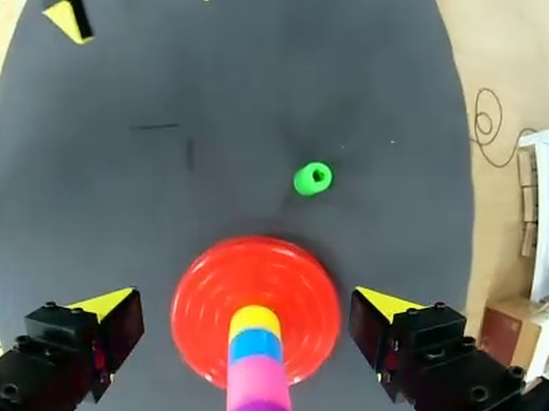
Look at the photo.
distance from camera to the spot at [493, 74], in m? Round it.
The depth is 1.06 metres.
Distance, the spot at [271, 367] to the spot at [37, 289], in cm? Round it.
Approximately 32 centimetres.
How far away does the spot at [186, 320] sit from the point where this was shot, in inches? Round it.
Maybe 10 inches.
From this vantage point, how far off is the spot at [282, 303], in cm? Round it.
Roughly 26 centimetres.
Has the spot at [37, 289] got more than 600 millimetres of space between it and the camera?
no
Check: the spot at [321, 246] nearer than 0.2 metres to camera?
no
